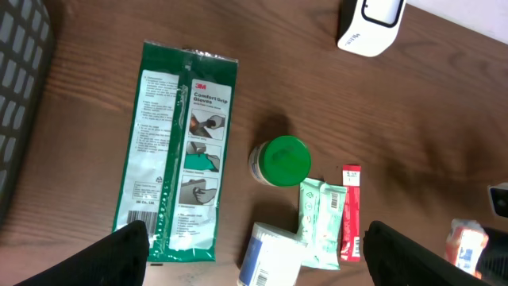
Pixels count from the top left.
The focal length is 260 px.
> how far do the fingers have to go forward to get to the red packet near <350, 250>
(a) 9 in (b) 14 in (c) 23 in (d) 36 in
a
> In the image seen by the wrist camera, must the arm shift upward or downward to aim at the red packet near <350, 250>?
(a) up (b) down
b
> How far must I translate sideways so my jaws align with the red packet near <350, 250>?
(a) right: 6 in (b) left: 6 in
a
